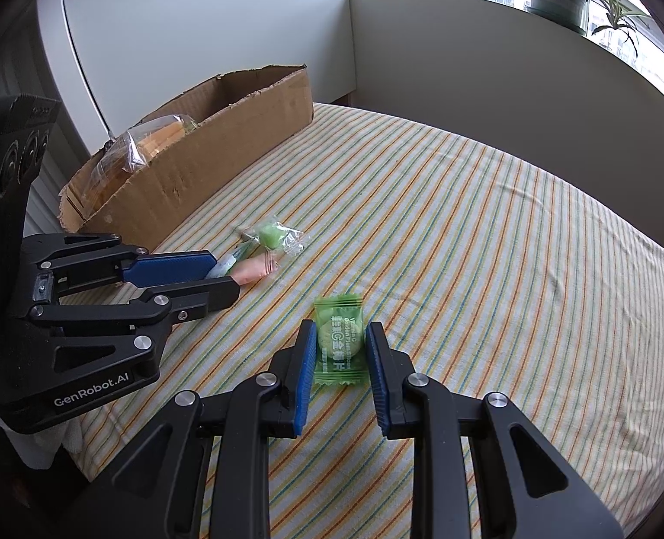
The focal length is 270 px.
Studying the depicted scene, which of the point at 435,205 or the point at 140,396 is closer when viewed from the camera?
the point at 140,396

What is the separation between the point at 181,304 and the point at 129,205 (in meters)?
0.087

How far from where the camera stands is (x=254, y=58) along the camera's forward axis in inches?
13.92

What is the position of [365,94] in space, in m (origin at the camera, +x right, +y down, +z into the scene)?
(0.091, -0.492, 0.628)

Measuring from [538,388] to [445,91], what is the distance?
65.1 centimetres

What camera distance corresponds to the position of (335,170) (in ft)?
0.649

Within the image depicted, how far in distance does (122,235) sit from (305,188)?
0.448 feet

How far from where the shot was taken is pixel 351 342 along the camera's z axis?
4.68 inches

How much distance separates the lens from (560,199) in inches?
6.25

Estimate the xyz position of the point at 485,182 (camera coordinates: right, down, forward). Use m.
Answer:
(0.120, -0.068, 0.175)

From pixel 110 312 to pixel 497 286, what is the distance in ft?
0.611

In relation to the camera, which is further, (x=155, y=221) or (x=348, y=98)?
(x=348, y=98)

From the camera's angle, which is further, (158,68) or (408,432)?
(158,68)

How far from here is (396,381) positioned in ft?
0.259

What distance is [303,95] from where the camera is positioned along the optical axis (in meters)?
0.216

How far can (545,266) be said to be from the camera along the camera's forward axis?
5.10 inches

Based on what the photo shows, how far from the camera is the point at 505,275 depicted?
131 millimetres
